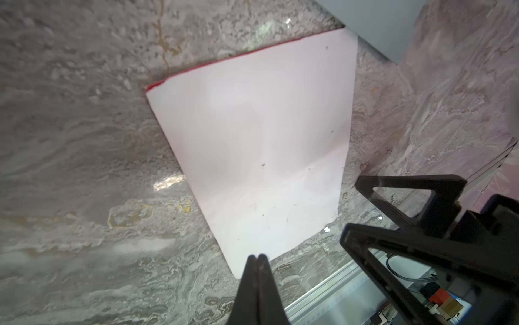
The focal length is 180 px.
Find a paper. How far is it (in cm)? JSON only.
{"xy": [253, 114], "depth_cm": 10.8}
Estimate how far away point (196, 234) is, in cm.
13.0
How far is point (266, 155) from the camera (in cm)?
12.6
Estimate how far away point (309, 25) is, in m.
0.10
